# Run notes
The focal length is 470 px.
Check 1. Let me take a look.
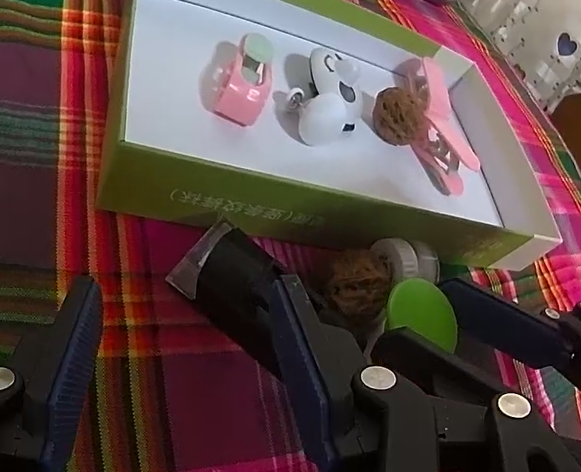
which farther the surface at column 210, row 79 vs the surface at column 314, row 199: surface at column 210, row 79
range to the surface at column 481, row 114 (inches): 12
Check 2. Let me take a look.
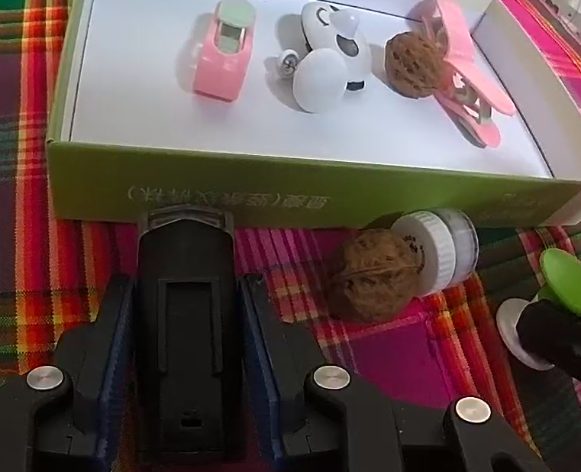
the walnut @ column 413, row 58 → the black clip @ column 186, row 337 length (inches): 6
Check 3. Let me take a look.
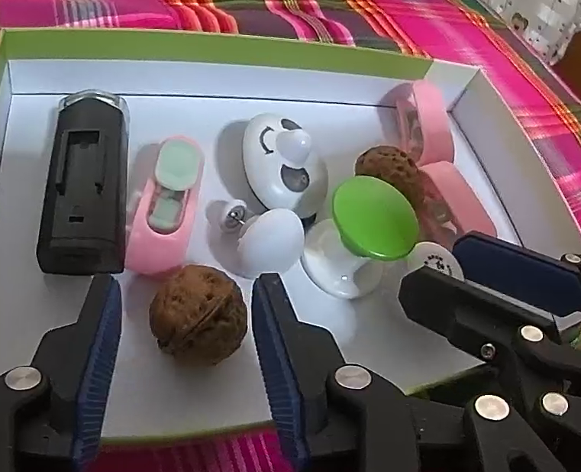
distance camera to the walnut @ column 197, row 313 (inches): 4
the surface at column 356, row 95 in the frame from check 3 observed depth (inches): 9
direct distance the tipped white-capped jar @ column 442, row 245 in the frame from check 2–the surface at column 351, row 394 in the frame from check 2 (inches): 3
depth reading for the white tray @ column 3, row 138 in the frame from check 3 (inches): 6
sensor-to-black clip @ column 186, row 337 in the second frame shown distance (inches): 4
